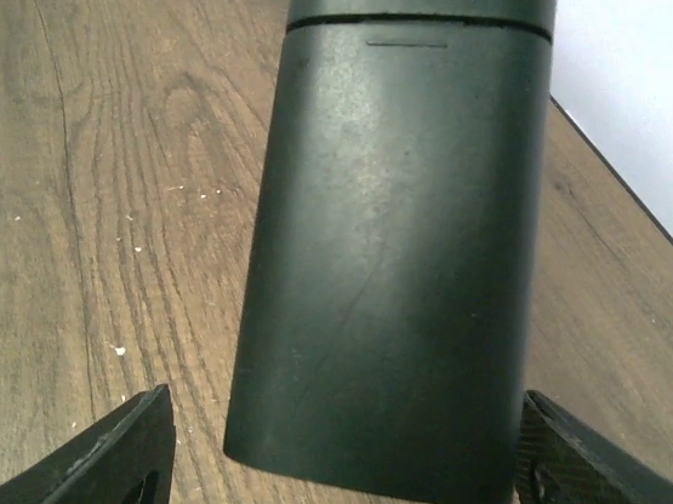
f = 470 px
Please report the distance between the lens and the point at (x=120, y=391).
0.255 metres
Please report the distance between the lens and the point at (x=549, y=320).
0.364 metres
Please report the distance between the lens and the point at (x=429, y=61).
0.062 metres
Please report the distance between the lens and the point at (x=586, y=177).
0.493 metres
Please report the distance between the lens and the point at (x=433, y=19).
0.063 metres
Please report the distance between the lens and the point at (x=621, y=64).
0.521 metres
